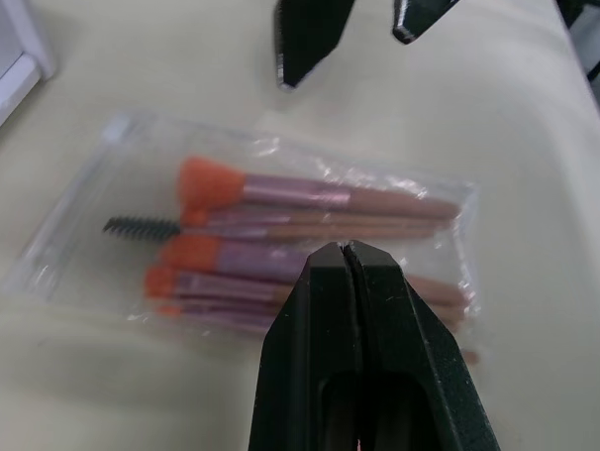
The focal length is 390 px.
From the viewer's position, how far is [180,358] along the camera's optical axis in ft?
0.377

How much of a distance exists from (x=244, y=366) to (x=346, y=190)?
70 mm

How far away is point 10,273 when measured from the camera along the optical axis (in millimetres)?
122

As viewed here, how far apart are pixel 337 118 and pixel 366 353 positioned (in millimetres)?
145

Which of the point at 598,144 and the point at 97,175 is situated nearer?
the point at 97,175

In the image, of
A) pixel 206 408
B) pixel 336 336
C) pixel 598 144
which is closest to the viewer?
pixel 336 336

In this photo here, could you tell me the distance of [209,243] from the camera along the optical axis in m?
0.127

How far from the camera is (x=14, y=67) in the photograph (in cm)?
14.2

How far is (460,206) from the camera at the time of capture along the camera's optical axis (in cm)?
16.3

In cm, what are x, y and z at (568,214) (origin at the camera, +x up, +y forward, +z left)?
(0.5, 17.3, -12.2)

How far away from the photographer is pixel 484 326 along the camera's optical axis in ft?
0.433

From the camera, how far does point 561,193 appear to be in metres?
0.181

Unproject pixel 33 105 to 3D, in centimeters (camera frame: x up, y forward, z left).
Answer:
(5.1, 16.5, 11.3)

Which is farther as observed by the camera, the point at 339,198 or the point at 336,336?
the point at 339,198

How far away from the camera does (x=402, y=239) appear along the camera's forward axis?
0.484 feet

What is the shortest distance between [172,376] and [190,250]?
38 millimetres

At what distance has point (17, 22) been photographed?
0.139 m

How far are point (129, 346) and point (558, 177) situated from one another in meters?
0.201

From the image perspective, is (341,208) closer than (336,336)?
No

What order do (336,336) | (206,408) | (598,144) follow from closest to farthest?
1. (336,336)
2. (206,408)
3. (598,144)

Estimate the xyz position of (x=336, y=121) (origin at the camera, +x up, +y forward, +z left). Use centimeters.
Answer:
(4.9, 18.5, -1.7)

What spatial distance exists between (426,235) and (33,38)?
165 millimetres

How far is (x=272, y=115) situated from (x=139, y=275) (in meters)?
0.094
